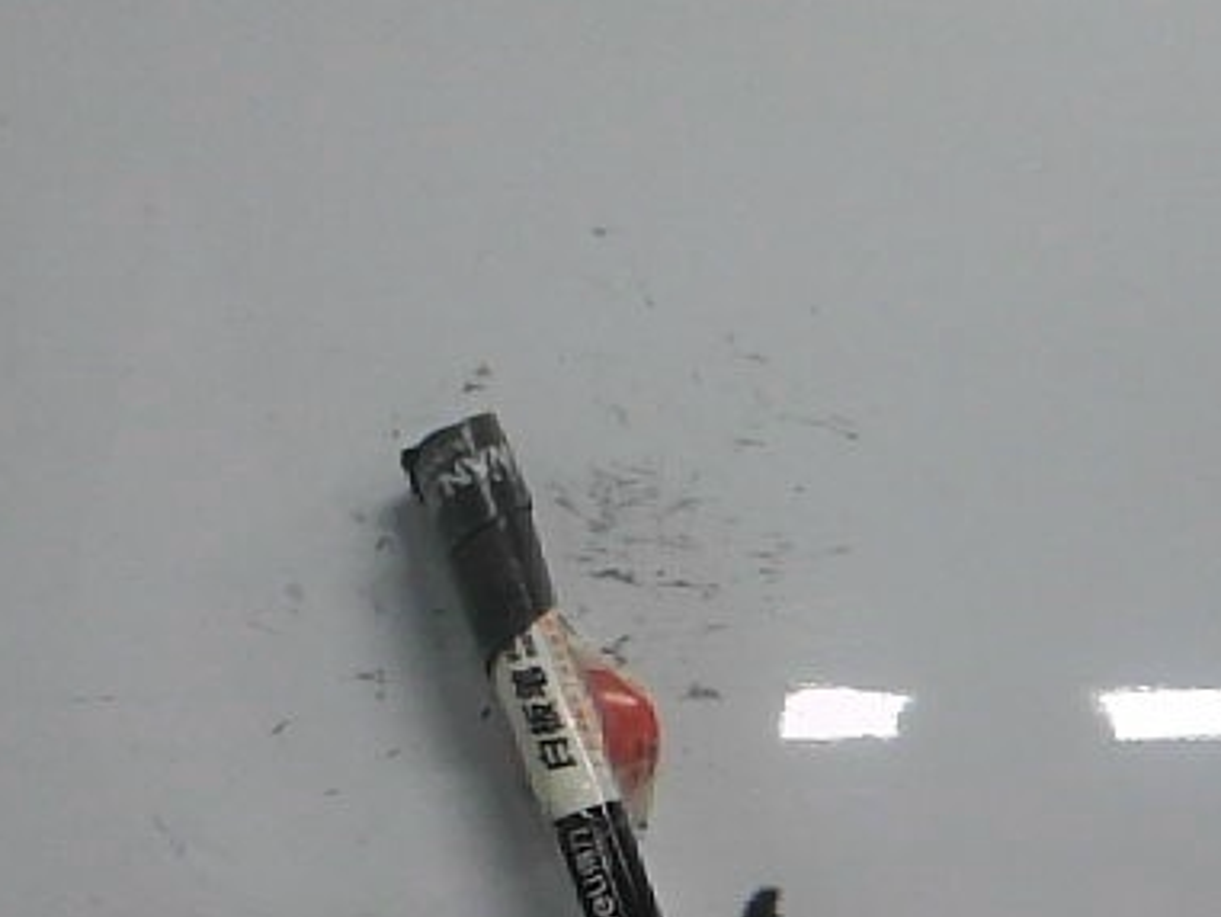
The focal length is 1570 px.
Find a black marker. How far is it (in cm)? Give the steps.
Position in the image: (459, 466)
Edge pixels: (498, 703), (581, 670)
Apparent size = √((581 − 498)² + (703 − 670)²) = 89 px
Real size ≈ 1.8 cm
Depth = focal length × real size / apparent size = 1570 × 1.8 / 89 = 31.8 cm
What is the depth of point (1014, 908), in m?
0.330
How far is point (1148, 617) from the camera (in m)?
0.338
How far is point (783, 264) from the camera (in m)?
0.342
